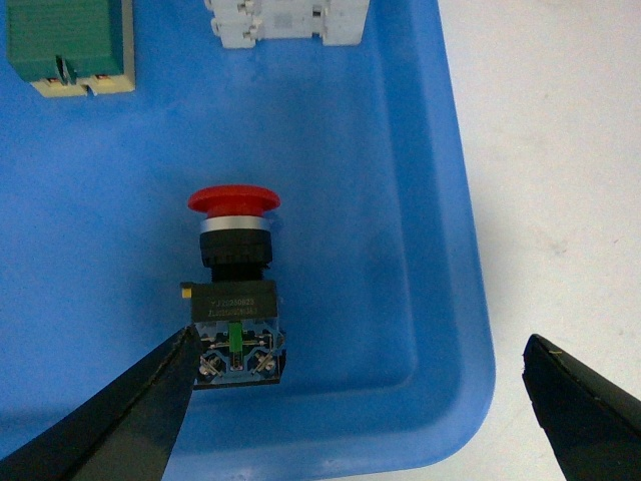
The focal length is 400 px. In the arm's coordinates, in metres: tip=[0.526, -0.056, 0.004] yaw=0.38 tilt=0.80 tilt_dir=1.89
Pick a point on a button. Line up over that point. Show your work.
Button: at (235, 286)
Where the gripper would land: (324, 342)
Gap right in the picture: about -0.037 m
Gap up in the picture: about 0.019 m
Picture right, in the arm's axes = (cos(yaw), sin(yaw)) = (cos(0.38), sin(0.38)) = (0.929, 0.371)
Picture up, in the arm's axes = (-sin(yaw), cos(yaw)) = (-0.371, 0.929)
Move = gap right * picture right + gap up * picture up = -0.037 * (0.929, 0.371) + 0.019 * (-0.371, 0.929) = (-0.041, 0.004) m
New position = tip + move = (0.526, -0.056) + (-0.041, 0.004) = (0.485, -0.052) m
Length of the move = sqrt((-0.041)^2 + 0.004^2) = 0.041 m
Lined up before the move (within 0.02 m)? 0.041 >= 0.02, so no
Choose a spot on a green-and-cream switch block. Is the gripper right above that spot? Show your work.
Green-and-cream switch block: at (70, 45)
Where the gripper would land: (324, 342)
Gap right in the picture: about -0.116 m
Gap up in the picture: about 0.120 m
Picture right, in the arm's axes = (cos(yaw), sin(yaw)) = (cos(0.38), sin(0.38)) = (0.929, 0.371)
Picture up, in the arm's axes = (-sin(yaw), cos(yaw)) = (-0.371, 0.929)
Move = gap right * picture right + gap up * picture up = -0.116 * (0.929, 0.371) + 0.120 * (-0.371, 0.929) = (-0.152, 0.068) m
New position = tip + move = (0.526, -0.056) + (-0.152, 0.068) = (0.374, 0.012) m
Length of the move = sqrt((-0.152)^2 + 0.068^2) = 0.167 m
Lined up (within 0.02 m)? 0.167 >= 0.02, so no
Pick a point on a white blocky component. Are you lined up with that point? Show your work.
White blocky component: at (285, 20)
Where the gripper would land: (324, 342)
Gap right in the picture: about -0.024 m
Gap up in the picture: about 0.154 m
Picture right, in the arm's axes = (cos(yaw), sin(yaw)) = (cos(0.38), sin(0.38)) = (0.929, 0.371)
Picture up, in the arm's axes = (-sin(yaw), cos(yaw)) = (-0.371, 0.929)
Move = gap right * picture right + gap up * picture up = -0.024 * (0.929, 0.371) + 0.154 * (-0.371, 0.929) = (-0.079, 0.134) m
New position = tip + move = (0.526, -0.056) + (-0.079, 0.134) = (0.447, 0.078) m
Length of the move = sqrt((-0.079)^2 + 0.134^2) = 0.156 m
Lined up (within 0.02 m)? 0.156 >= 0.02, so no
